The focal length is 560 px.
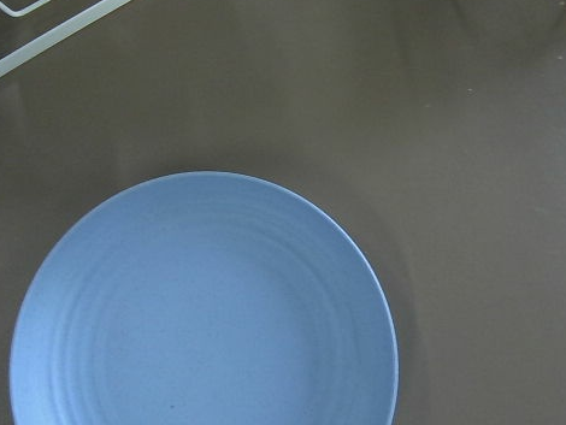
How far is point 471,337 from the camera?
355 millimetres

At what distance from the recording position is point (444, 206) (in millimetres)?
367

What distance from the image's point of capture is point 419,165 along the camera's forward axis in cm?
37.2

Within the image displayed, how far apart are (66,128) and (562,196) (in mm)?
337

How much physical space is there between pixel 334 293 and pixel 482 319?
0.320ft

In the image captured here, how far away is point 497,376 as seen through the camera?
1.150 ft

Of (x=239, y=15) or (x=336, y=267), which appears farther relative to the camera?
(x=239, y=15)

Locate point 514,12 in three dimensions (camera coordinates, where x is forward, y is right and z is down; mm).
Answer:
(385, 164, -142)

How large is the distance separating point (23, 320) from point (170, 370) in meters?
0.09

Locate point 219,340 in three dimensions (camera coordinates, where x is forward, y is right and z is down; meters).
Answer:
(0.358, -0.040, 0.080)

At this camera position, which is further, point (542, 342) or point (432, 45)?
point (432, 45)

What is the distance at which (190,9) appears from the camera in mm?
395

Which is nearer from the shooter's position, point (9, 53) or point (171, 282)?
point (171, 282)

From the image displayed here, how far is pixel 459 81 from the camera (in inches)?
14.93

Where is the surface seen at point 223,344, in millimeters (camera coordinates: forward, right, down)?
(357, -37, 83)

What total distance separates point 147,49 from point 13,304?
190 mm

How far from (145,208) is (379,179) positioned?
153 mm

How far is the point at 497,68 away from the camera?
0.38 meters

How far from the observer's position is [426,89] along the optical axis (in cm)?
37.9

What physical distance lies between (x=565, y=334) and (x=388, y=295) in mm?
116

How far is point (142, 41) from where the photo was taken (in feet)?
1.29
